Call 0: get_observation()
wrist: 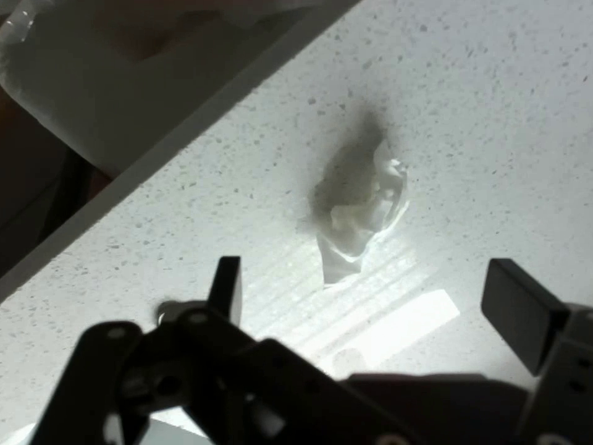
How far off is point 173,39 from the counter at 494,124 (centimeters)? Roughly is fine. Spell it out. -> Fifty-six centimetres.
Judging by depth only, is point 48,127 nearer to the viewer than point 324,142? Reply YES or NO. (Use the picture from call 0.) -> NO.
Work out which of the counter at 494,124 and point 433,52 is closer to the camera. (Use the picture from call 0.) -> Point 433,52.
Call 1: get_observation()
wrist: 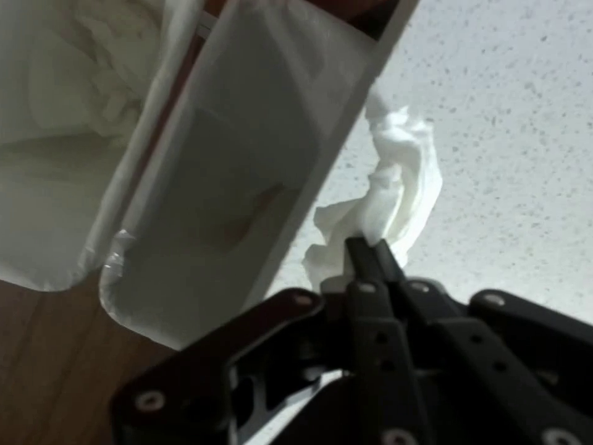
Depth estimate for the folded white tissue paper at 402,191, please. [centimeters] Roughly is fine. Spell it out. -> Sixteen centimetres.
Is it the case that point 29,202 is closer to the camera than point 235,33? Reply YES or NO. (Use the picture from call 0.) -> YES.
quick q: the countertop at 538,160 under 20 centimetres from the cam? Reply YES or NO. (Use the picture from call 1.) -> NO.
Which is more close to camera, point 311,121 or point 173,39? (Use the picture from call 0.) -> Point 311,121.
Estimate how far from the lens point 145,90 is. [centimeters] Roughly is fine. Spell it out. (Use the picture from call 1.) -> Seventy-nine centimetres.
